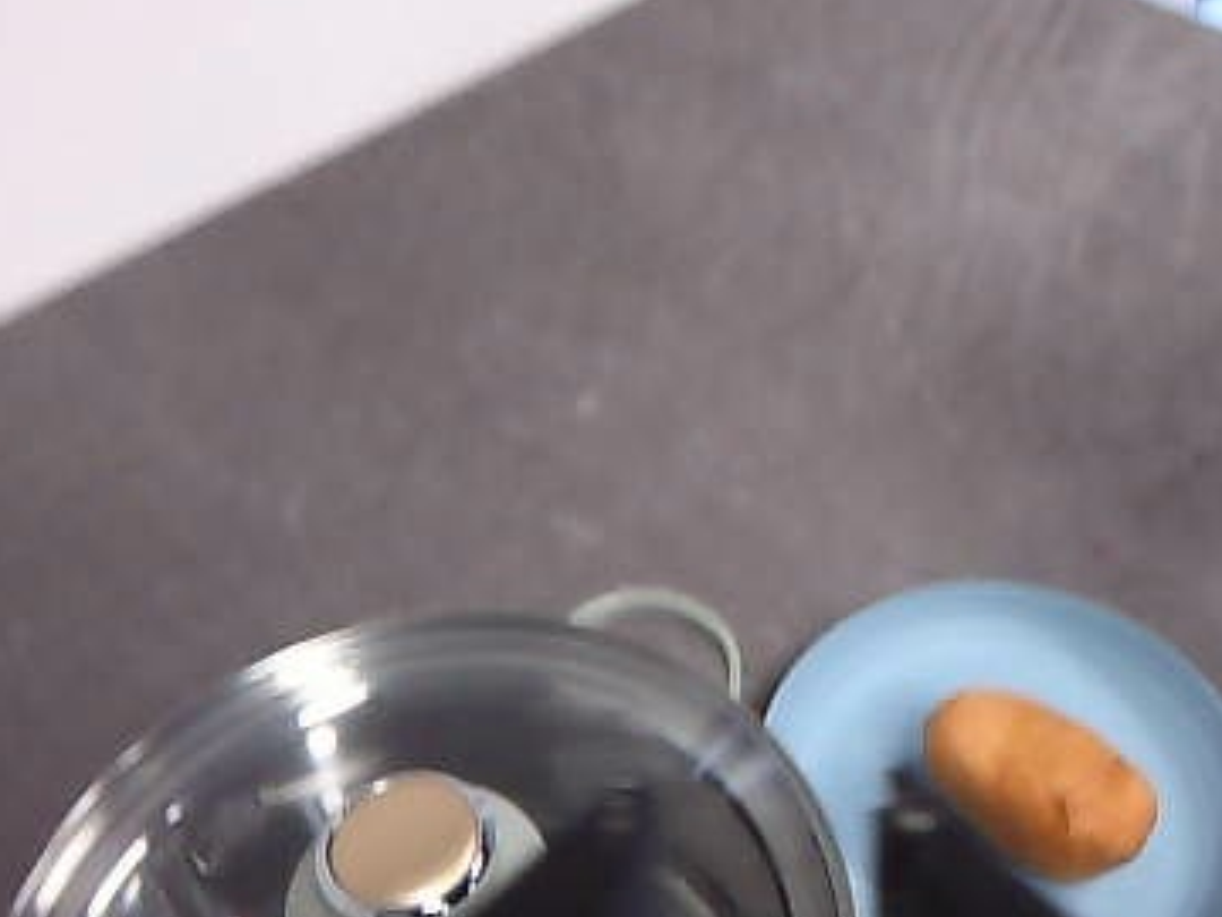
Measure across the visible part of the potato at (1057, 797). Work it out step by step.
Real size ≈ 8.6 cm
Edges: (957, 698), (1121, 861)
Size in the image = √((1121 - 957)² + (861 - 698)²) = 231 px
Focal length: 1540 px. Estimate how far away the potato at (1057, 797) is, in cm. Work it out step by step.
Distance from the camera = focal length · real size / size in the image = 1540 · 8.6 / 231 = 57.3 cm
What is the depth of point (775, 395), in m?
0.80
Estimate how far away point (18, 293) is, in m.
0.85
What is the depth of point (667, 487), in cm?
75.8
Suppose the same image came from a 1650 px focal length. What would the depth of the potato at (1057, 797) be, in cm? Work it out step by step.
Distance from the camera = focal length · real size / size in the image = 1650 · 8.6 / 231 = 61.4 cm
